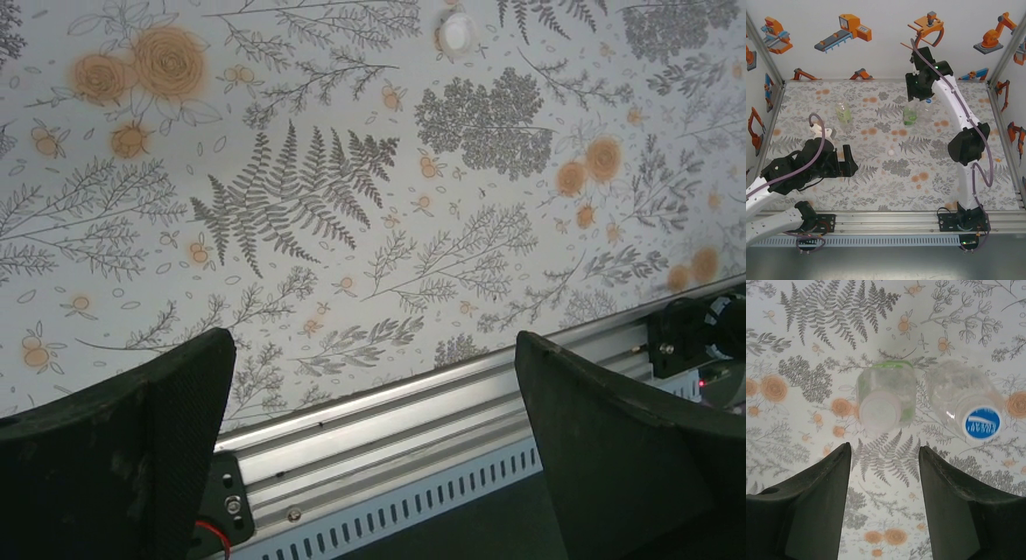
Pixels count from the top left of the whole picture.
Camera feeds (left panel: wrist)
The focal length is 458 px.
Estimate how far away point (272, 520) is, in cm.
35.2
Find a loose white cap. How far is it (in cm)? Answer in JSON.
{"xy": [457, 32], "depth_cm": 35.0}
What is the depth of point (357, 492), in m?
0.374
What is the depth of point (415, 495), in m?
0.393
